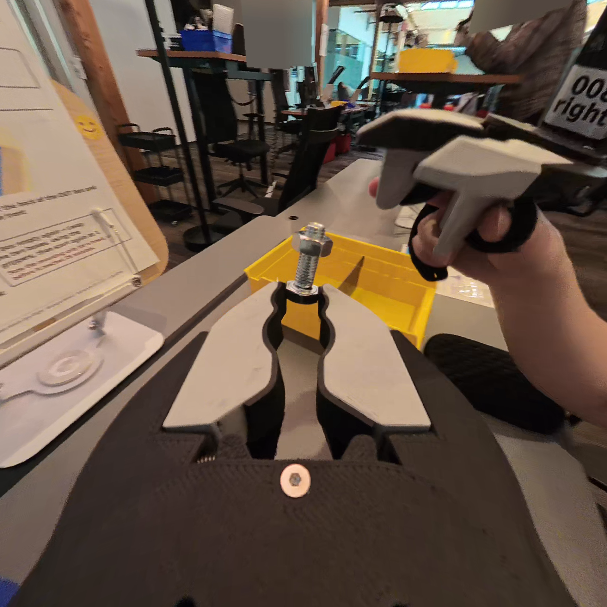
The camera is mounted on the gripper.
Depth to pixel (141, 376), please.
about 0.380 meters
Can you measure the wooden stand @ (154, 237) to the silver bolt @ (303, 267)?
about 0.329 meters
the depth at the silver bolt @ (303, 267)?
about 0.120 meters
